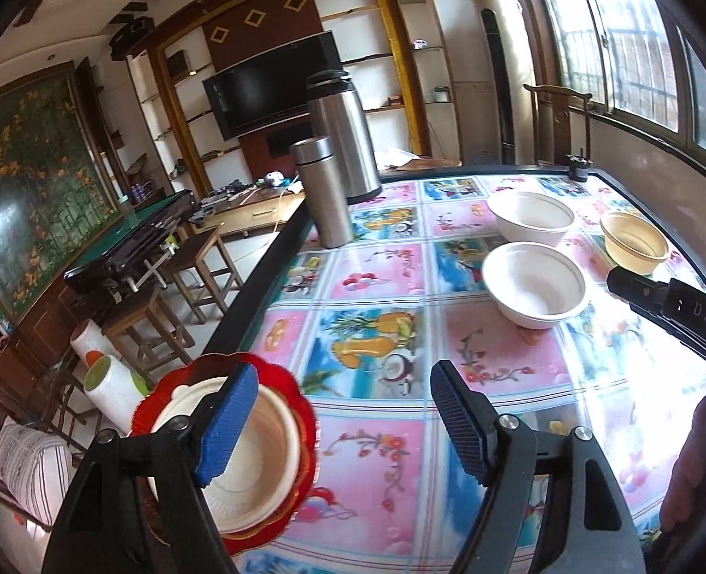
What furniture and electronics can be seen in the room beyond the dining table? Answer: There are wooden stools, a wooden chair, a green-topped table, shelves, a low cabinet and a flat-screen TV.
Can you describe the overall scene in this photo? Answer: A robot gripper is held over a table with a colourful, fruit-patterned cover in a bright room. Bowls, steel flasks and a red scalloped dish are on the table. Behind it are wooden stools, a wall-mounted TV with shelves around it, and windows on the right.
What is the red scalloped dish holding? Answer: A cream bowl
Find which of the spot at (215, 350) and the fruit-print tablecloth at (381, 346) lies farther from the camera. Answer: spot at (215, 350)
Looking at this photo, is the red plate at (304, 428) farther from the camera than the spot at (376, 58)? Answer: No
Which has the lower depth value, the spot at (337, 477) or the steel flask at (323, 190)? Answer: spot at (337, 477)
What is the range offset of the larger steel thermos jug at (346, 139) behind the point at (275, 452) in centimetres? Leave out the unit. Answer: 33.5
